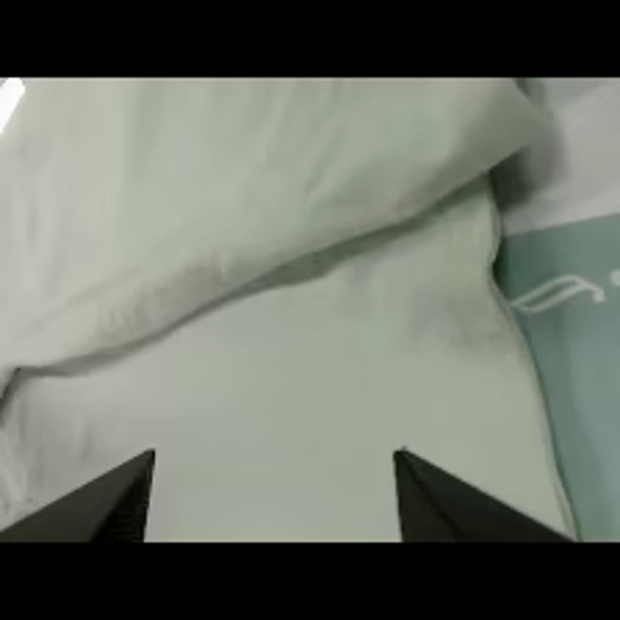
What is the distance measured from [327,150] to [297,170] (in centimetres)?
1.8

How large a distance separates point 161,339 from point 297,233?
0.13m

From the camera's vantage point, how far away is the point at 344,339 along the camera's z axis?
0.839 ft

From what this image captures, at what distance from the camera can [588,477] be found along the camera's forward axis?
0.20 m

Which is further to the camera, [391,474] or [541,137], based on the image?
[391,474]

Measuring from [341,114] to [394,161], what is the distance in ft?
0.10

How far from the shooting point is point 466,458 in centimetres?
22.9

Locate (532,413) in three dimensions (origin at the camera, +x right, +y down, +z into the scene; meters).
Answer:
(0.085, 0.022, 0.204)

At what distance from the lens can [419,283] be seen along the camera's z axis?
0.730ft

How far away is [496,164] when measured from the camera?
0.638 ft

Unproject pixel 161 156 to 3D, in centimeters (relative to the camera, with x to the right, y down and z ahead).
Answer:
(-5.3, -9.3, 31.3)

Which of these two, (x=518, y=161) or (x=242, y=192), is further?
(x=242, y=192)

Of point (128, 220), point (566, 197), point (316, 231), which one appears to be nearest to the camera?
point (566, 197)

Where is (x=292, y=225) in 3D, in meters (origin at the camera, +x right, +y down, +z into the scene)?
(0.009, -0.048, 0.256)

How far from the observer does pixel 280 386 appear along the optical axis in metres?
0.29

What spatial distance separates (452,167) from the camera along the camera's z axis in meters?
0.20

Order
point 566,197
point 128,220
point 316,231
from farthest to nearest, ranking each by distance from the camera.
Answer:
point 128,220 → point 316,231 → point 566,197

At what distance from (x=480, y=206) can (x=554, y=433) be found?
0.08 m

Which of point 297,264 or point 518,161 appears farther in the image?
point 297,264

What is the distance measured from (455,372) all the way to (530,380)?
0.087ft

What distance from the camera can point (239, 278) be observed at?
291 mm

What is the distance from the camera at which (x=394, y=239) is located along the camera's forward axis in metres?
0.23

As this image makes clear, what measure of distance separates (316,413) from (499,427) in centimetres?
8.7
